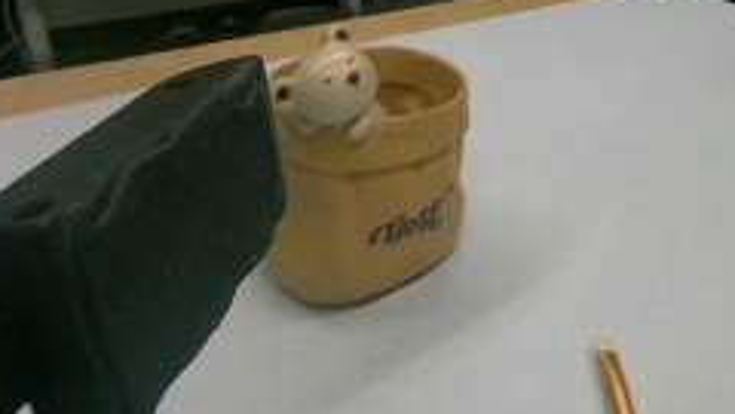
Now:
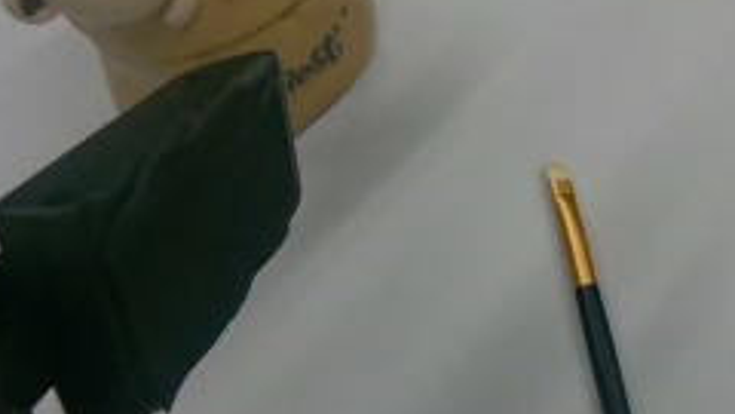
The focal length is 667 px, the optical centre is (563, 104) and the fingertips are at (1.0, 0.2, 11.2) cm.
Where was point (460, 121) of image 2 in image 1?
[523, 302]
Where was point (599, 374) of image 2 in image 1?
out of view
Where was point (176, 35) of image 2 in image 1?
[348, 150]
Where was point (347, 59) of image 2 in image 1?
[442, 233]
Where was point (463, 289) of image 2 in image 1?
out of view
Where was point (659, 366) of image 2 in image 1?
out of view
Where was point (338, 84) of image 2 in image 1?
[428, 256]
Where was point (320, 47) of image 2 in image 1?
[427, 208]
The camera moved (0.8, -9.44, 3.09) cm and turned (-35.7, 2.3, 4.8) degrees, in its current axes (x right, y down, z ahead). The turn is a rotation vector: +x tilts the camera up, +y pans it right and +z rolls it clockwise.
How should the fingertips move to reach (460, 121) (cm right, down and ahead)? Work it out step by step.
Match in image 1: (523, 302)
Lens distortion: small
With the camera's turn undone = (523, 302) rotated by (35.7, -2.3, -4.8) degrees = (493, -123)
Shift in y = -123 − 121 = -244 px
Pixels from centre = -123 − 104 = -227 px
Depth = (focal length × move down − pixels from centre × move ahead) ÷ shift = (667 × (-9.44) − (-227) × 3.09) ÷ (-244) = (-6296.48 − (-701.43)) ÷ (-244) = -5595.05 ÷ (-244) = 22.9 cm
Right of the camera = (x − centre x) × depth ÷ focal length = (460 − 563) × 22.9 ÷ 667 = -3.5 cm
Down from the camera = (y − centre y) × depth ÷ focal length = (121 − 104) × 22.9 ÷ 667 = 0.6 cm
From the fingertips = (right, down, depth) − fingertips = (-3.5, 0.6, 22.9) − (1.0, 0.2, 11.2) = (-4.5, 0.4, 11.7) cm
Between the fingers? no
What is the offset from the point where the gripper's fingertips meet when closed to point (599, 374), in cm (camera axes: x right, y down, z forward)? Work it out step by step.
Match in image 1: out of view, so can't triangulate
Depth ≈ 19.0 cm
Right of the camera = (x − centre x) × depth ÷ focal length = (599 − 563) × 19.0 ÷ 667 = 1.0 cm
Down from the camera = (y − centre y) × depth ÷ focal length = (374 − 104) × 19.0 ÷ 667 = 7.7 cm
From the fingertips = (right, down, depth) − fingertips = (1.0, 7.7, 19.0) − (1.0, 0.2, 11.2) = (0.0, 7.5, 7.8) cm
Between the fingers? no
